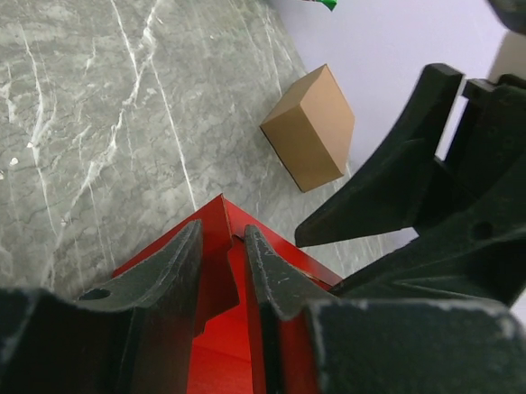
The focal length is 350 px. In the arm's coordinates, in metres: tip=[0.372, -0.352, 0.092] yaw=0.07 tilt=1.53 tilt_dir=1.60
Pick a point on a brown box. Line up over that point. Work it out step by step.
Brown box: pixel (308, 128)
Where the gripper would land: (222, 231)
Error right in the picture ≈ 0.143 m
Error up in the picture ≈ 0.191 m
Picture right, in the arm's axes = (cos(yaw), sin(yaw)) = (cos(0.07), sin(0.07)) = (0.998, 0.070)
Picture up, in the arm's axes = (-sin(yaw), cos(yaw)) = (-0.070, 0.998)
Move = error right * picture right + error up * picture up = 0.143 * (0.998, 0.070) + 0.191 * (-0.070, 0.998) = (0.129, 0.201) m
New position = tip + move = (0.372, -0.352) + (0.129, 0.201) = (0.501, -0.151) m
Distance to move = sqrt(0.129^2 + 0.201^2) = 0.239 m
Lined up already (within 0.02 m)? 0.239 >= 0.02, so no
